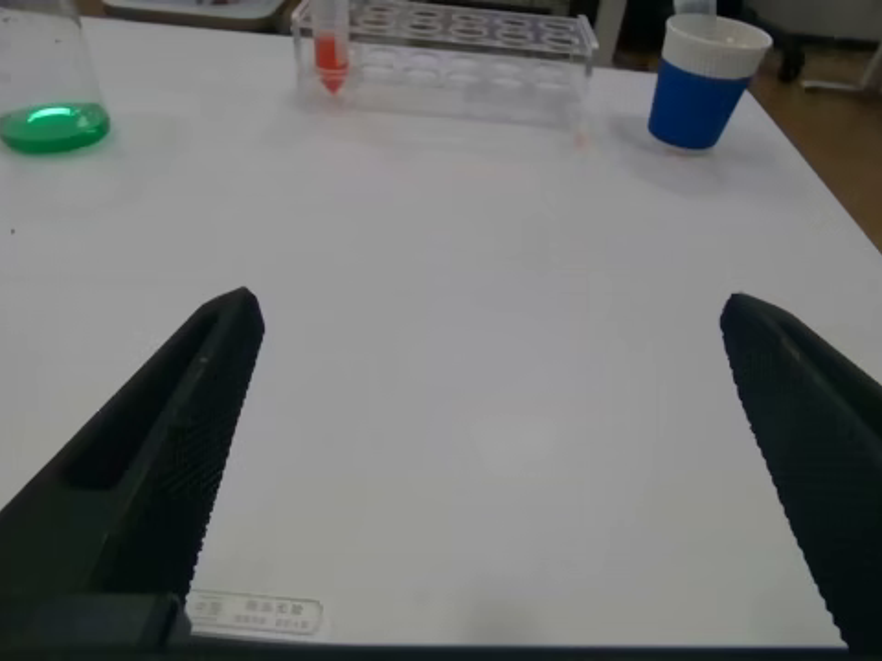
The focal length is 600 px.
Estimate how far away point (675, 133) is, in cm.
49.3
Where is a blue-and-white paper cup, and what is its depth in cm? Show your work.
Location: (715, 46)
Endpoints: (659, 74), (743, 91)
Apparent size = sqrt((743 - 659)^2 + (91 - 74)^2) = 86 px
Real size ≈ 6.5 cm
Distance from the camera = focal length * real size / apparent size = 600 * 6.5 / 86 = 45.3 cm
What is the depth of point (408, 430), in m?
0.28
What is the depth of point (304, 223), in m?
0.39
